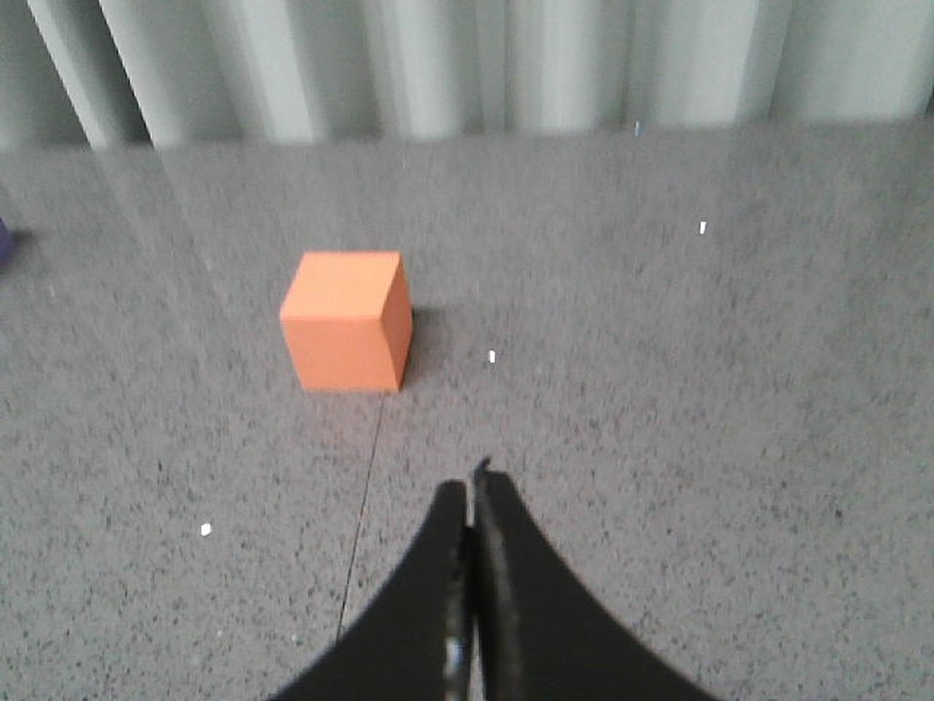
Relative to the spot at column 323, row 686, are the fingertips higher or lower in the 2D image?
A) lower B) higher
B
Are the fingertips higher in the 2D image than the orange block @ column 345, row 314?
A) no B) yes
A
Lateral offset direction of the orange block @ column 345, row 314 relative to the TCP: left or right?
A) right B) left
B
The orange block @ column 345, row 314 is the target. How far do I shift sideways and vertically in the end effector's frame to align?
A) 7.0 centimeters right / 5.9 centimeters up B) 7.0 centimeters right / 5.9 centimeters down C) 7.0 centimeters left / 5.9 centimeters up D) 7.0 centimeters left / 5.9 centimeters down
D
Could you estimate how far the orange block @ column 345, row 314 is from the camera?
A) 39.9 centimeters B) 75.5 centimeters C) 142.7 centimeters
A
